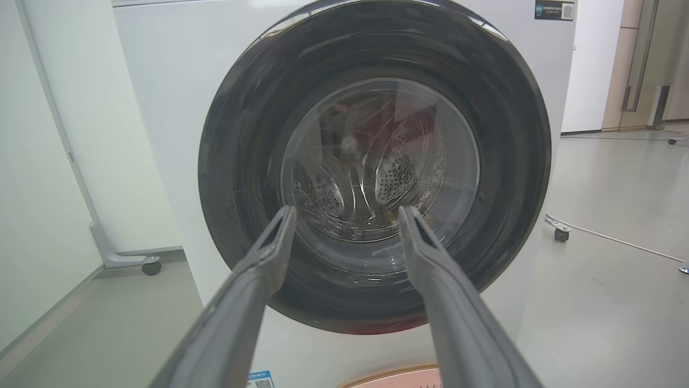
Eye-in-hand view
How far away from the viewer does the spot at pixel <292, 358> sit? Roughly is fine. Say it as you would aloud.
five hundred five millimetres

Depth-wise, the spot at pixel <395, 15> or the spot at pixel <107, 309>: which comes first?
the spot at pixel <395, 15>

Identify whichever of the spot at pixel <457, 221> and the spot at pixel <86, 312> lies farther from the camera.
the spot at pixel <86, 312>

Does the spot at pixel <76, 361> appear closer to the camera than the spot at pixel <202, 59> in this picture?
no

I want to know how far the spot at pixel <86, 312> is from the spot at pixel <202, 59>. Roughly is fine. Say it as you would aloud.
nine hundred forty-seven millimetres

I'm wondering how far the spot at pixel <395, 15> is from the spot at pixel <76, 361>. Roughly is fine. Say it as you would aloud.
one thousand ten millimetres

